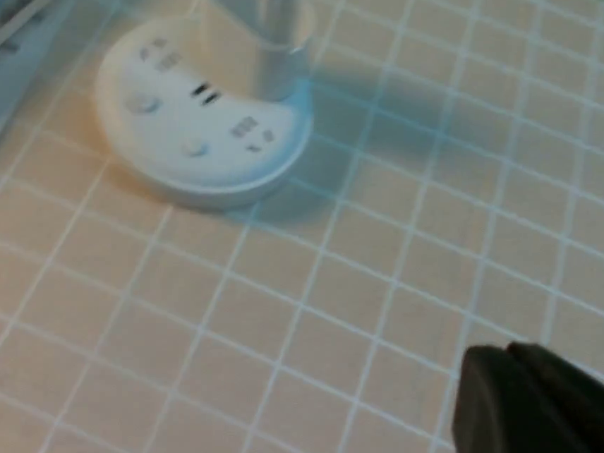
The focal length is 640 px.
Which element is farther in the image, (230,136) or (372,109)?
(372,109)

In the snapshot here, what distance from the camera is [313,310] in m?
0.39

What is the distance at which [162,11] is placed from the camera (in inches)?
17.87

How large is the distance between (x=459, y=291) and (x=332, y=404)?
0.11 m

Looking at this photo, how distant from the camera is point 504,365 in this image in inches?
4.03

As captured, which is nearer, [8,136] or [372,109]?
[8,136]

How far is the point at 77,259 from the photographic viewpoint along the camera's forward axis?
37.1cm

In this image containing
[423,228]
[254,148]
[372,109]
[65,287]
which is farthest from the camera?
[372,109]

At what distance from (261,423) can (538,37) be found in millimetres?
366

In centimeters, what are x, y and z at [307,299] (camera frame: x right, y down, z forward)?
(0.4, 4.5, 39.1)

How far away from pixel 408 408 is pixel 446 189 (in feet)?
0.50

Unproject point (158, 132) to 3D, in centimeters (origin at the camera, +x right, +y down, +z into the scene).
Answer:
(-8.6, -5.6, 37.9)

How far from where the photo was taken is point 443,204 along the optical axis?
0.44 metres

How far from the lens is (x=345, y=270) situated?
1.324 ft

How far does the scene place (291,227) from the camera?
408 millimetres

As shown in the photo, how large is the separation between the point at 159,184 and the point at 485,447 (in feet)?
1.02

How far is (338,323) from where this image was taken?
0.39 metres

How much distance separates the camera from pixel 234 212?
40.3 cm

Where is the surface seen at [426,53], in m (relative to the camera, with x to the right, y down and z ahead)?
(0.093, -0.130, 0.486)

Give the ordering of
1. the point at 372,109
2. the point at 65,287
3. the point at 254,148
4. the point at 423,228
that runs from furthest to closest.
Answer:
the point at 372,109
the point at 423,228
the point at 254,148
the point at 65,287

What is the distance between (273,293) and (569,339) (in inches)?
7.53

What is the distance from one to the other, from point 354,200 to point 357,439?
0.15 meters

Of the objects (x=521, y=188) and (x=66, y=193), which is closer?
(x=66, y=193)
